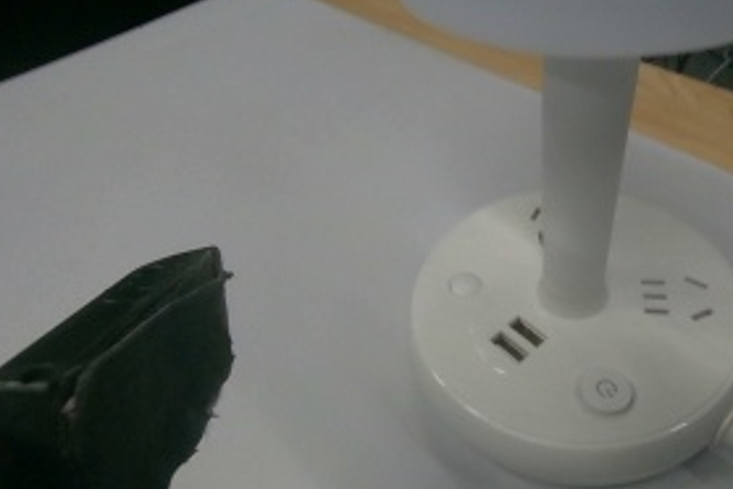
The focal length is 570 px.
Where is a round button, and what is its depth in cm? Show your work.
Location: (605, 390)
Opposite edges: (579, 391), (631, 391)
Span in the image = 631 − 579 = 52 px
Physical span ≈ 1.6 cm
Distance = focal length × physical span ÷ span in the image = 570 × 1.6 ÷ 52 = 17.5 cm
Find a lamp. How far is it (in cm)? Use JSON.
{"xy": [581, 332], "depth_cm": 18.9}
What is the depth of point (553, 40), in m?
0.098
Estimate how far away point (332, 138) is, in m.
0.341
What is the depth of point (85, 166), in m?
0.348
